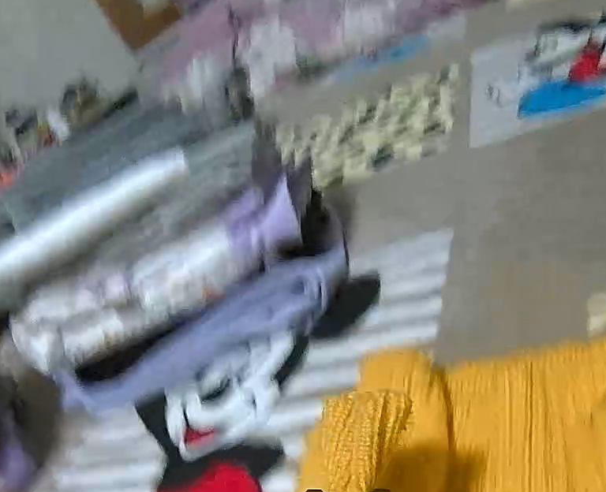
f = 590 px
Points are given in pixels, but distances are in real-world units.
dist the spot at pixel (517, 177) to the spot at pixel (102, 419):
371 mm.
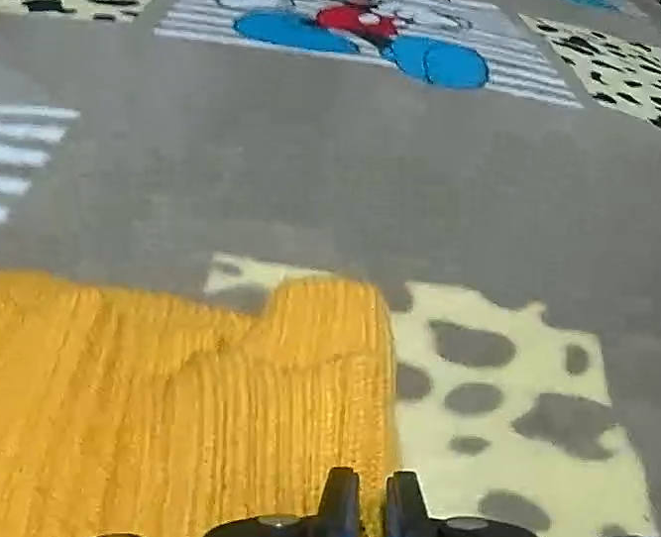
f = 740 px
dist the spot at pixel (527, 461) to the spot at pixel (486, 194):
169 mm.
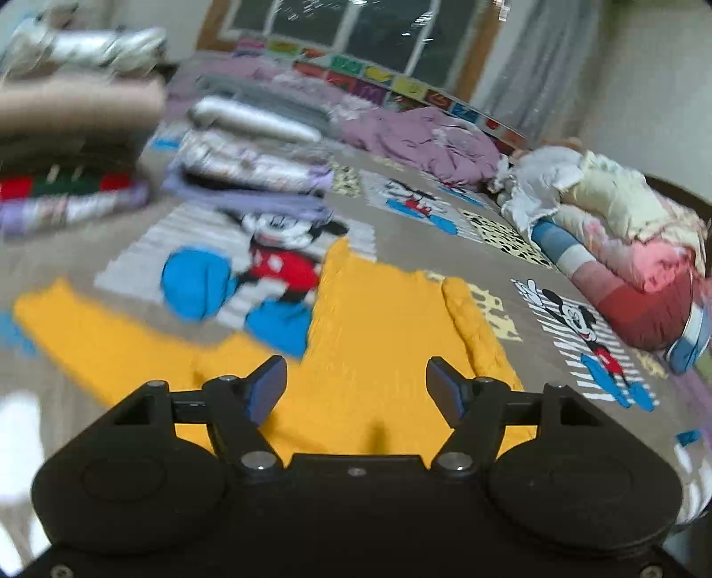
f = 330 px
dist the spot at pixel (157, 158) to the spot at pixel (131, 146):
276 mm.
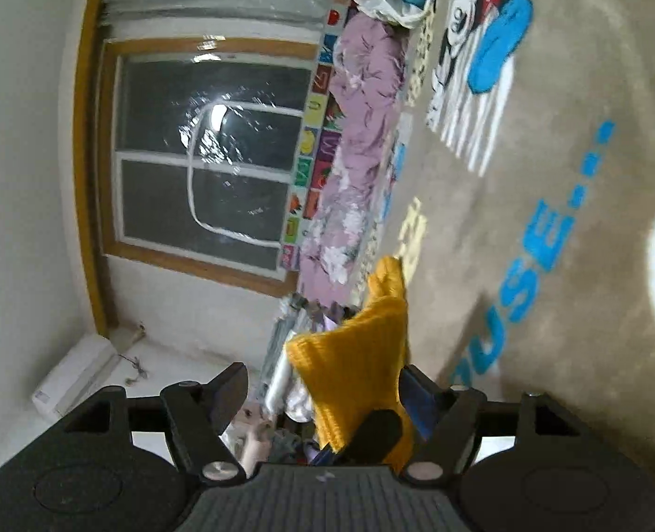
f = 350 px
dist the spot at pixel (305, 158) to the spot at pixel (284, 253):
597 mm.
